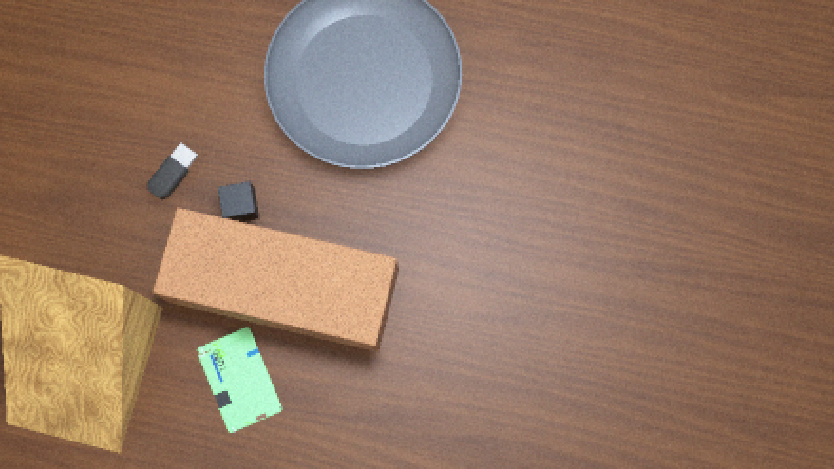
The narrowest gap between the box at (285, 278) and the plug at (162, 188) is 32 millimeters.
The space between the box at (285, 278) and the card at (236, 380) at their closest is 6 millimeters.
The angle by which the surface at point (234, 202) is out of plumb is 90 degrees.
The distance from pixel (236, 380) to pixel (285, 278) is 119 millimeters.
